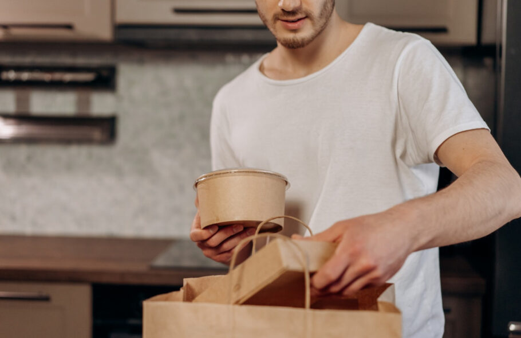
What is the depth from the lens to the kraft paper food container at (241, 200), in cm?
85.5
